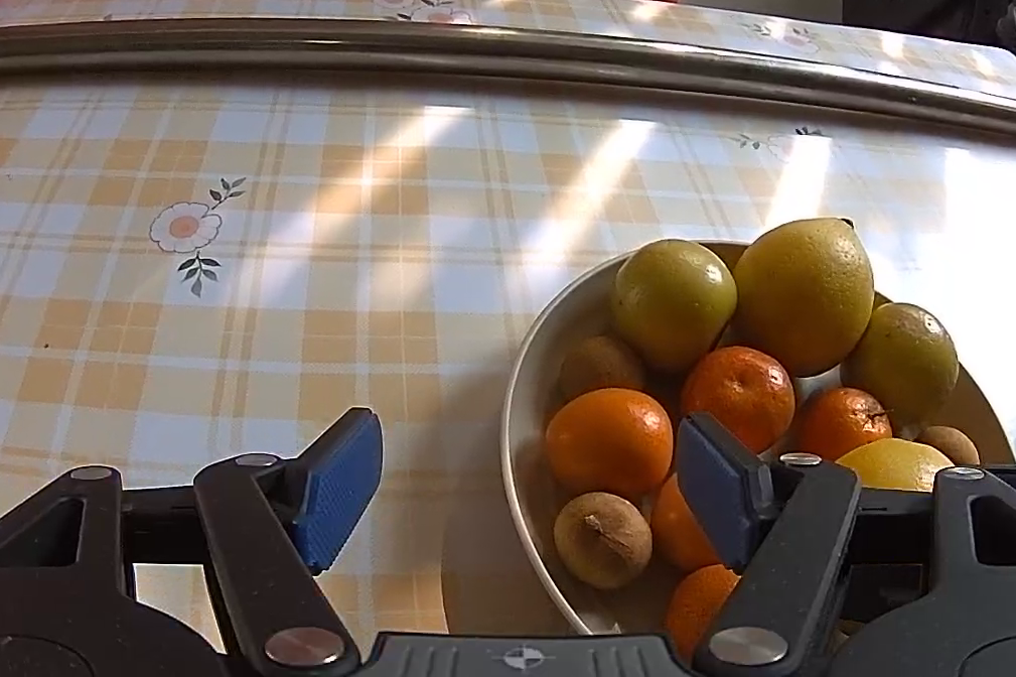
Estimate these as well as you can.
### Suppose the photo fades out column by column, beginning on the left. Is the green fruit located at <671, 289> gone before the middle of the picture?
no

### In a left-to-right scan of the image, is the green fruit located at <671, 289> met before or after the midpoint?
after

